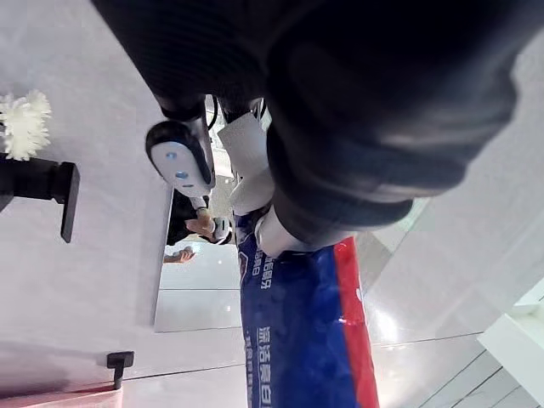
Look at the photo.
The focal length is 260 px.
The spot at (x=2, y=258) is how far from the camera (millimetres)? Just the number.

353

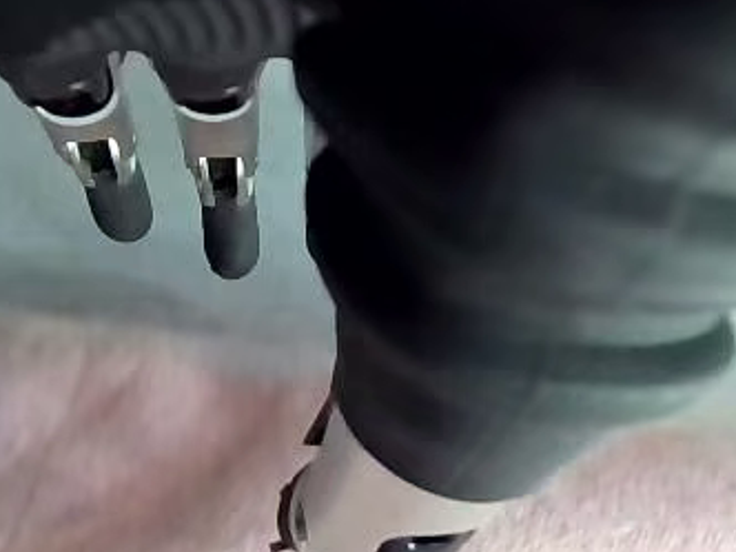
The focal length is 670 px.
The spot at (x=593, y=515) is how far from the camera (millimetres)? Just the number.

217

